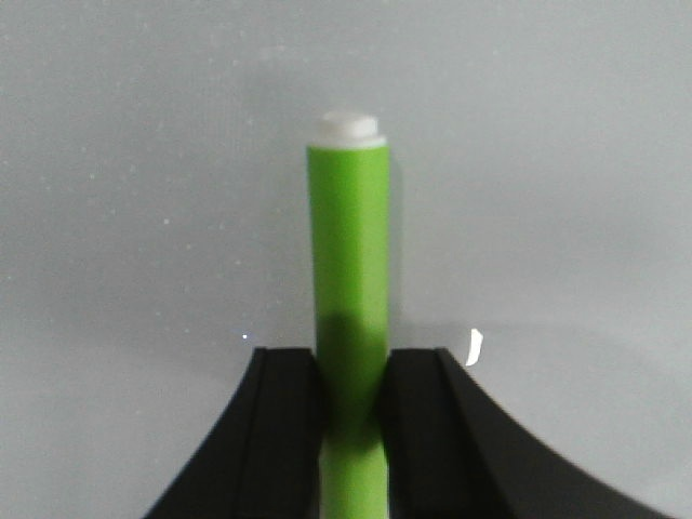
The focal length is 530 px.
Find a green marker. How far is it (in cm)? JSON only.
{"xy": [347, 154], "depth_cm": 9.0}
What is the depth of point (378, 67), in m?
0.12
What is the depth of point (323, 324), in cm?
10.5
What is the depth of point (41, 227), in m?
0.13
